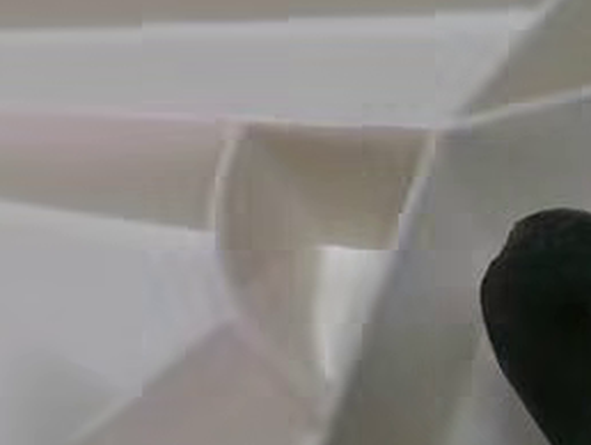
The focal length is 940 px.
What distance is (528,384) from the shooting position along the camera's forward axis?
99 mm

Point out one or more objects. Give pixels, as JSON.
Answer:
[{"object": "underside ribs", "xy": [303, 239]}]

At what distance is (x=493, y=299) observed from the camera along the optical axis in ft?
0.343

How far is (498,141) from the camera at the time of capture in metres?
0.113

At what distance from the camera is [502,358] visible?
0.104m

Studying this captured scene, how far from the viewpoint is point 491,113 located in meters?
0.113

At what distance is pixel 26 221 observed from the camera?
181 mm
